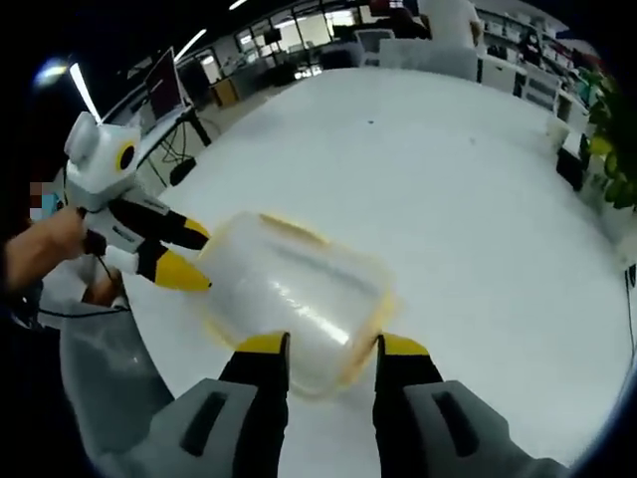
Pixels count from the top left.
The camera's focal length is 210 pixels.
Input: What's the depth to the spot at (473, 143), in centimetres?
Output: 28.7 cm
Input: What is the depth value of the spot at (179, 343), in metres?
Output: 0.213 m
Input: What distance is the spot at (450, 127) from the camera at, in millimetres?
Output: 324 mm
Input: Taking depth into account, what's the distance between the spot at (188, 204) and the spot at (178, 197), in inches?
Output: 3.2 in
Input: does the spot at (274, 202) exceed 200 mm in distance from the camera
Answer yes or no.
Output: Yes
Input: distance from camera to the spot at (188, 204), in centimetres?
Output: 37.9 cm
